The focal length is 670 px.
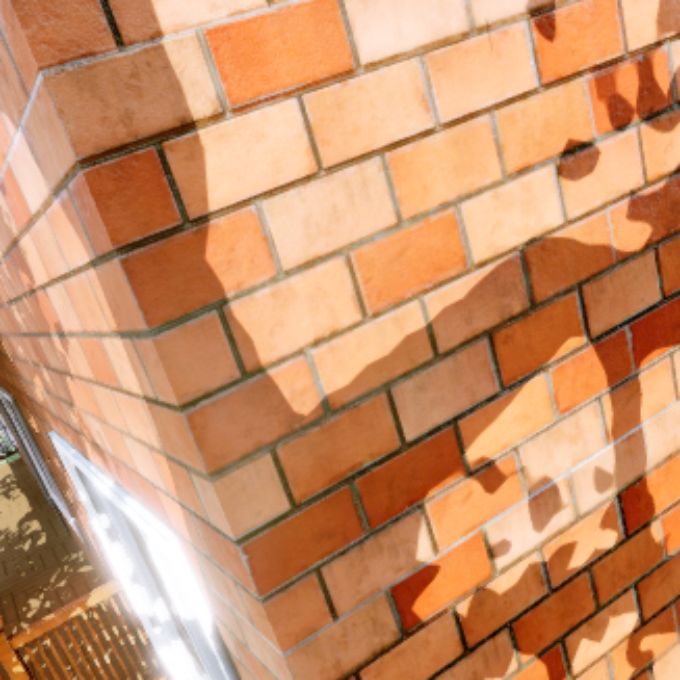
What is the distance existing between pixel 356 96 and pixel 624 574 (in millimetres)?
1238

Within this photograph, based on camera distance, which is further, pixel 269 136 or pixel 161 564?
pixel 161 564

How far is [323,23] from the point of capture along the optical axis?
1.17 meters

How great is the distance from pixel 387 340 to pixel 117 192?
0.53 metres

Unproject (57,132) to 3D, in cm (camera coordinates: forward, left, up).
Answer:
(98, 41, 29)

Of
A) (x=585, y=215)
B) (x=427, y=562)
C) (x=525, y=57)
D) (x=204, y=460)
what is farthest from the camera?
(x=585, y=215)

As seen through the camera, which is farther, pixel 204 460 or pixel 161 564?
pixel 161 564

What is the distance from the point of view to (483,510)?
4.53ft

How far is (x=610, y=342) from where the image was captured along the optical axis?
5.11 ft

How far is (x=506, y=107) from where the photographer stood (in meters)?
1.38

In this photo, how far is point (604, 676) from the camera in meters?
1.61

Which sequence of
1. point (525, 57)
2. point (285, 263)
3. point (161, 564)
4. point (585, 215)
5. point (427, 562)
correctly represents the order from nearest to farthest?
1. point (285, 263)
2. point (427, 562)
3. point (525, 57)
4. point (585, 215)
5. point (161, 564)

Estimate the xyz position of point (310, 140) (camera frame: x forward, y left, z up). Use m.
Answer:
(1.16, 0.06, 0.31)

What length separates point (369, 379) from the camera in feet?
4.02

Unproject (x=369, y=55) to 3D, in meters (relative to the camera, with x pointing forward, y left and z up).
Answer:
(1.21, -0.04, 0.45)

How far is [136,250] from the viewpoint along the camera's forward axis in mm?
998

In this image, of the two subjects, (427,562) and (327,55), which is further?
(427,562)

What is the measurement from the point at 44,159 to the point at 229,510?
0.65 metres

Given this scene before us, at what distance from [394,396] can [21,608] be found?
633 centimetres

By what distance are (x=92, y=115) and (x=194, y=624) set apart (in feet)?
5.92

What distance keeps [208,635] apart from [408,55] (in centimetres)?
134

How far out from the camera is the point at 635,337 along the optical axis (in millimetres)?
1599

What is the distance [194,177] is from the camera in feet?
3.44
